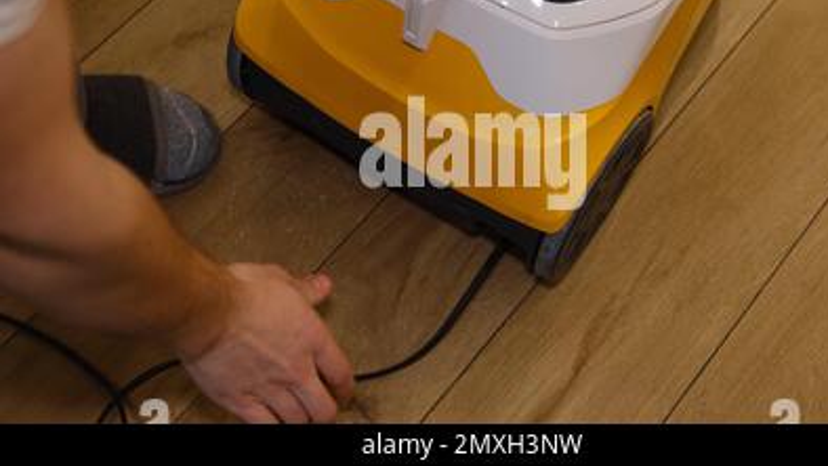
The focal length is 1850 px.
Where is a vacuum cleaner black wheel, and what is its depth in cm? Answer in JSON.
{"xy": [595, 204], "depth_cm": 156.6}
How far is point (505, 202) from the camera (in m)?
1.51
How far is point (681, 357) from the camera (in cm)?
161.6
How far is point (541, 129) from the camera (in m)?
1.48
